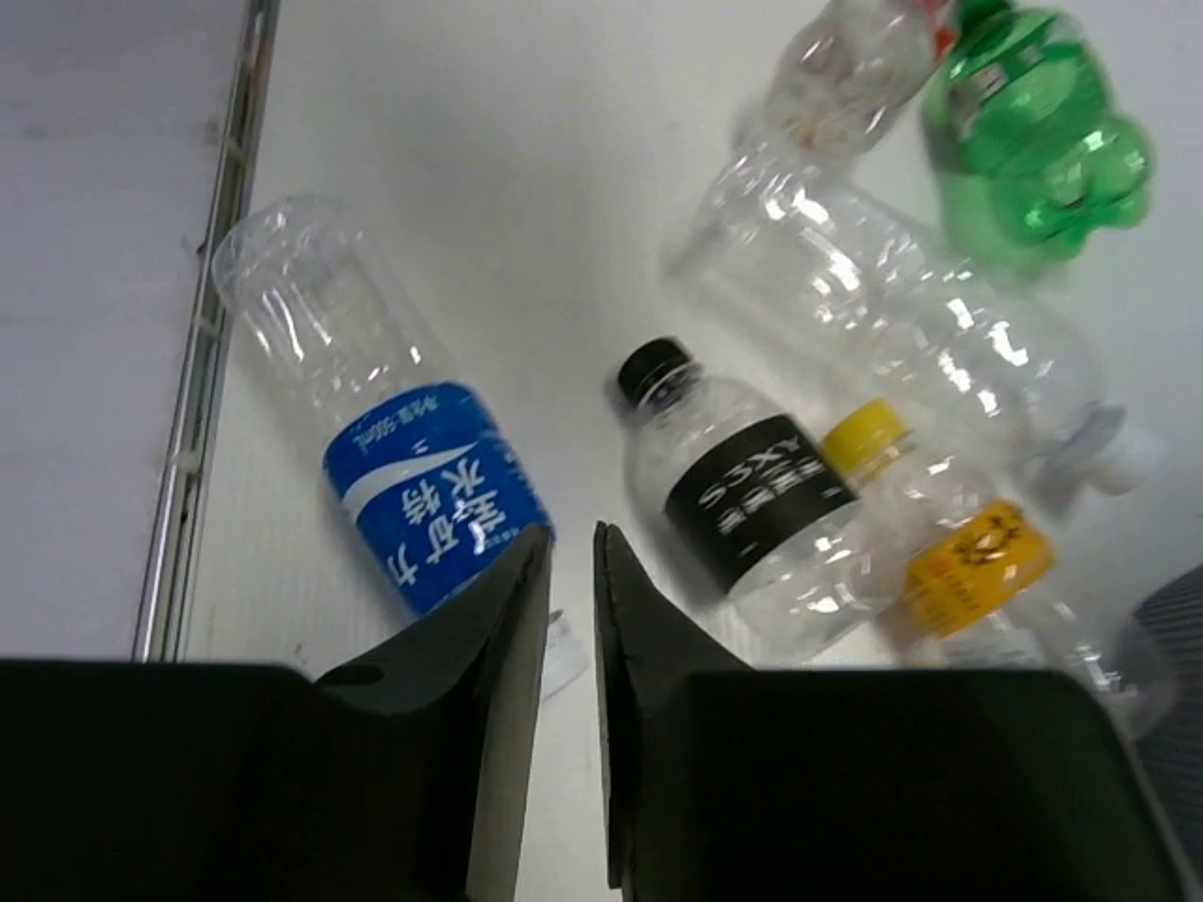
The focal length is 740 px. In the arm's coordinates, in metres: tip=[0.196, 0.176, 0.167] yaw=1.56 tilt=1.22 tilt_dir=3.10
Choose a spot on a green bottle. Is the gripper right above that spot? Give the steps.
Green bottle: at (1042, 168)
Spot straight below the gripper: (548, 626)
Error right in the image ~ 0.205 m
Error up in the image ~ 0.192 m
Image right, in the arm's axes = (cos(yaw), sin(yaw)) = (cos(1.56), sin(1.56)) = (0.011, 1.000)
Image up, in the arm's axes = (-sin(yaw), cos(yaw)) = (-1.000, 0.011)
Move = error right * image right + error up * image up = 0.205 * (0.011, 1.000) + 0.192 * (-1.000, 0.011) = (-0.190, 0.207) m
Target = tip + move = (0.196, 0.176) + (-0.190, 0.207) = (0.006, 0.383) m
Length of the move = sqrt((-0.190)**2 + 0.207**2) = 0.281 m
Lined up (within 0.02 m)? 0.281 >= 0.02, so no
